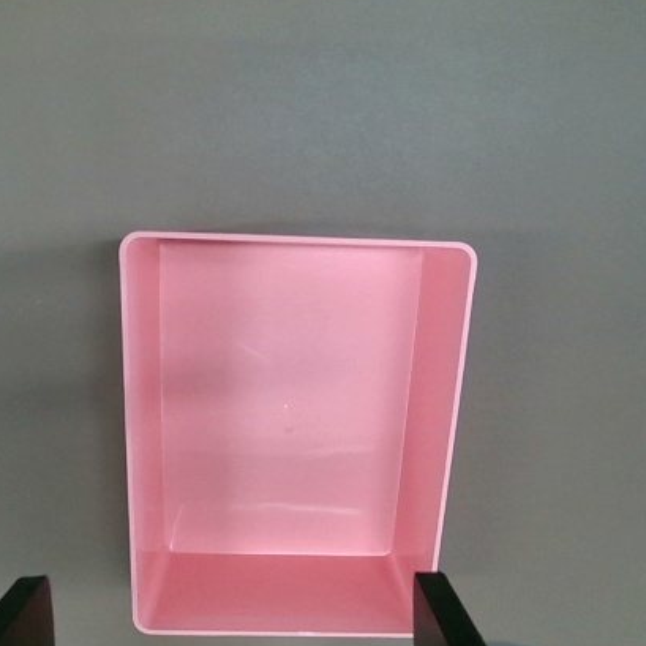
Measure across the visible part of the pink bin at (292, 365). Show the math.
Actual size: about 32.8 cm
Edge pixels: (294, 633), (297, 237)
Size in the image = sqrt((297 - 294)^2 + (633 - 237)^2) = 396 px
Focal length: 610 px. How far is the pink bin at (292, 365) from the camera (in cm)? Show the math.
Depth = focal length * actual size / size in the image = 610 * 32.8 / 396 = 50.5 cm
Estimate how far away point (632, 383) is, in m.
0.54
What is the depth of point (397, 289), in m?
0.51
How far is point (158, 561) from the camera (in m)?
0.56
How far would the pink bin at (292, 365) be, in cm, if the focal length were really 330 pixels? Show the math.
Depth = focal length * actual size / size in the image = 330 * 32.8 / 396 = 27.3 cm
